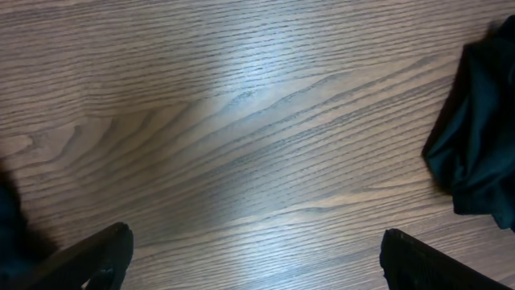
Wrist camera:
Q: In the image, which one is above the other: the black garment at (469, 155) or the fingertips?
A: The black garment at (469, 155)
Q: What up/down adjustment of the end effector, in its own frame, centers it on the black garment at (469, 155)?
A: Down: 2.0 inches
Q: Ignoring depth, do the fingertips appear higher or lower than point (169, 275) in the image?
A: Higher
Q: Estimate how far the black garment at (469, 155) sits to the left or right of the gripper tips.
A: Right: 8.3 inches
